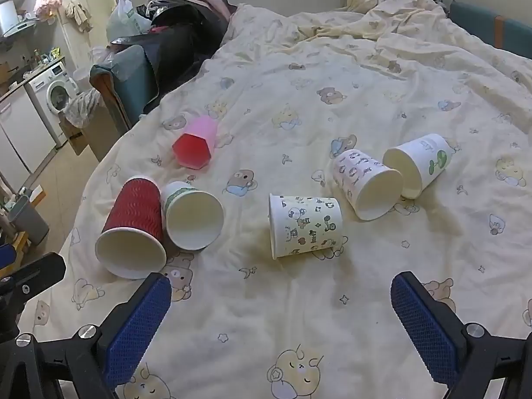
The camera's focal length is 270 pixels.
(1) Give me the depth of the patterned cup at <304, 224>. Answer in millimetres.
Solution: 256
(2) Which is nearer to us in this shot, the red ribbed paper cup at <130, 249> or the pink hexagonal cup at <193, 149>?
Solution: red ribbed paper cup
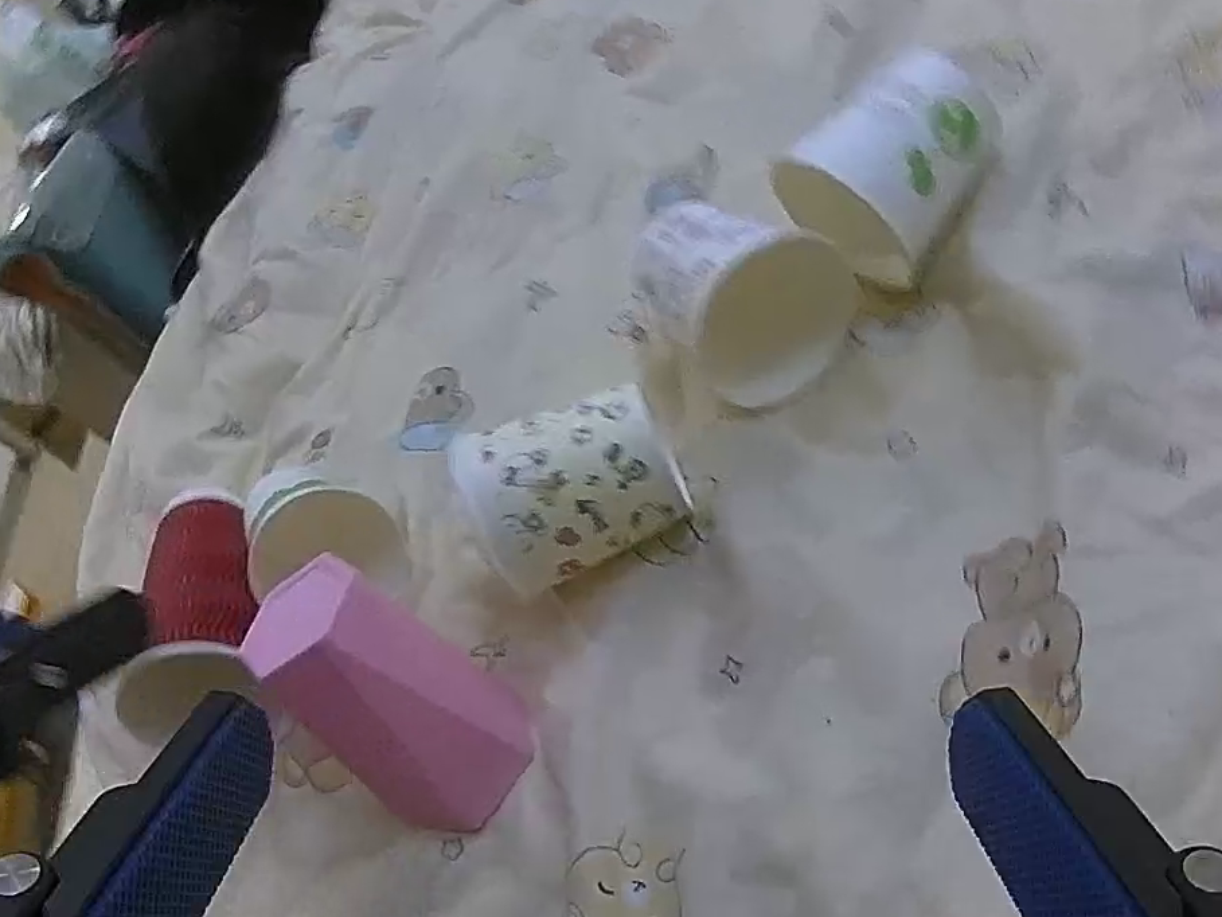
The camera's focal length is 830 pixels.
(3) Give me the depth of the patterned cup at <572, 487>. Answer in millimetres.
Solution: 280
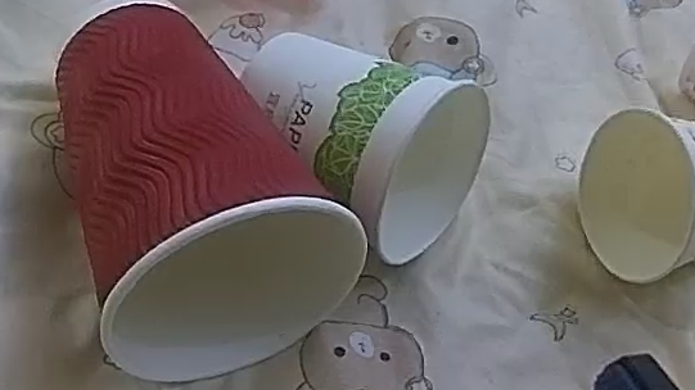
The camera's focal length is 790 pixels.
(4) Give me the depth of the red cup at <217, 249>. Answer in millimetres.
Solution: 220
